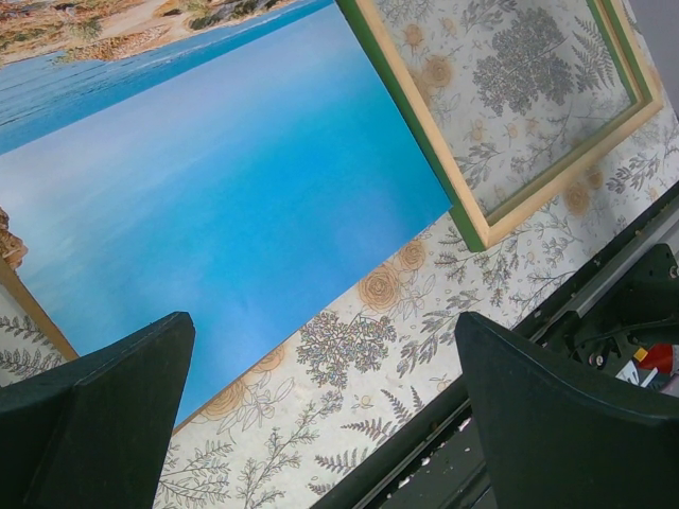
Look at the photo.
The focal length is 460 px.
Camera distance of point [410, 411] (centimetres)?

37.1

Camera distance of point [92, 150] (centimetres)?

28.5

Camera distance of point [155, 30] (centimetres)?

30.9

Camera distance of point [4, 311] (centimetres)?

25.9

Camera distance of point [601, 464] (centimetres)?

7.1

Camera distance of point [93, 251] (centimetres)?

27.9

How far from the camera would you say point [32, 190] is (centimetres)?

26.8

